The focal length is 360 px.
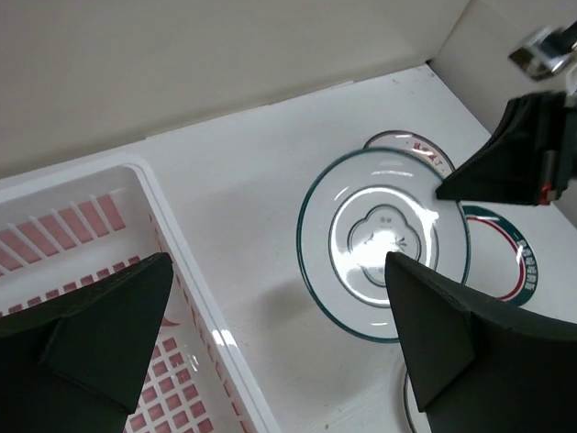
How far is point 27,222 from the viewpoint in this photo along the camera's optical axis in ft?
1.21

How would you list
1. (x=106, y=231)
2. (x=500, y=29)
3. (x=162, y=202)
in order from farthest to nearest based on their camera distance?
(x=500, y=29) > (x=106, y=231) > (x=162, y=202)

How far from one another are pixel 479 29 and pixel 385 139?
325 millimetres

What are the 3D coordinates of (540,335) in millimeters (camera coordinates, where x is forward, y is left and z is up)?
(61, -43, -20)

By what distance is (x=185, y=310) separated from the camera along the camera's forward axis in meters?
0.41

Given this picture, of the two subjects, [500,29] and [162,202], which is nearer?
[162,202]

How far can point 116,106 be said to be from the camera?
51.5 centimetres

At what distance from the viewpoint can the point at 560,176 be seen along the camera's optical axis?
304 millimetres

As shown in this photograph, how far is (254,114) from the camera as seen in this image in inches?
25.21

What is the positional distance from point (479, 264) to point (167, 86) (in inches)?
21.53

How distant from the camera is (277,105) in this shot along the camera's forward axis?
2.161 ft

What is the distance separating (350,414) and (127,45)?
534 mm

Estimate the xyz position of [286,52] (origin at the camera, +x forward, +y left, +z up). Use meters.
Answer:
(0.587, 0.003, 0.267)

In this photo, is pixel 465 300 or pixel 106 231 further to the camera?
pixel 106 231

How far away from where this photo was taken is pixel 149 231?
459mm

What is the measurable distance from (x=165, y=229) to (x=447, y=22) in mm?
716

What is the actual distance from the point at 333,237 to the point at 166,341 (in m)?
0.25

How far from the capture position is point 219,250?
50.7 cm

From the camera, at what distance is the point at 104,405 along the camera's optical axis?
94 mm

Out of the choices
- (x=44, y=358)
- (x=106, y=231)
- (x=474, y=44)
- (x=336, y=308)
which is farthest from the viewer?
(x=474, y=44)

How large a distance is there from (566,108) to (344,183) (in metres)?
0.19

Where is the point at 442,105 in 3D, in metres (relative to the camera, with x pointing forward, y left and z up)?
(0.734, -0.316, 0.227)

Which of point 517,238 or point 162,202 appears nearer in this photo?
point 162,202
